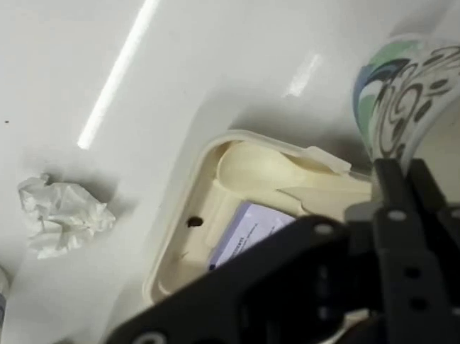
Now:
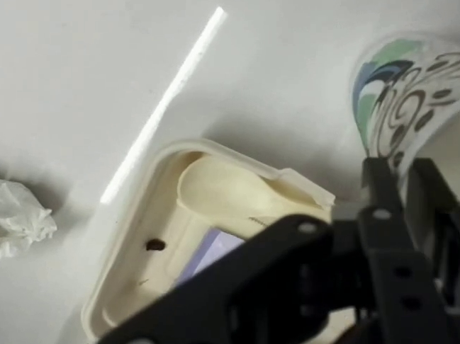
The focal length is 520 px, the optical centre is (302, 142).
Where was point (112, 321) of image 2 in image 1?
[165, 291]
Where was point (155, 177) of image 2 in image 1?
[199, 165]
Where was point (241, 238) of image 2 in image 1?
[268, 207]
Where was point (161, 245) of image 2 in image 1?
[200, 221]
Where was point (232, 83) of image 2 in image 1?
[254, 79]
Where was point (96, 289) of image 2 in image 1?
[155, 265]
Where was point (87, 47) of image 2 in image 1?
[129, 61]
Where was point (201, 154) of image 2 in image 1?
[235, 141]
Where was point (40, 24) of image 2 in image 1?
[87, 45]
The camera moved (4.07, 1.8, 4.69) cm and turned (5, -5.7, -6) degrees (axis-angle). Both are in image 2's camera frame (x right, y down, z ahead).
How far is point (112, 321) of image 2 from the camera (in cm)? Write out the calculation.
In image 1: (165, 291)
Lens distortion: small
Without the rotation = (165, 291) rotated by (-5, 5.7, 6) degrees = (199, 325)
Disparity in x = 199 - 112 = 87 px
Pixels from centre = 199 - 302 = -103 px
Depth = (focal length * move right - pixels from centre * move ahead) / disparity = (520 * 4.07 - (-103) * 4.69) / 87 = (2116.4 - (-483.07)) / 87 = 2599.47 / 87 = 29.9 cm
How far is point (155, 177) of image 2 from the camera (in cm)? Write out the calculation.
In image 1: (199, 165)
Lens distortion: small
Without the rotation = (199, 165) rotated by (-5, 5.7, 6) degrees = (247, 202)
Disparity in x = 247 - 155 = 92 px
Pixels from centre = 247 - 302 = -55 px
Depth = (focal length * move right - pixels from centre * move ahead) / disparity = (520 * 4.07 - (-55) * 4.69) / 92 = (2116.4 - (-257.95)) / 92 = 2374.35 / 92 = 25.8 cm
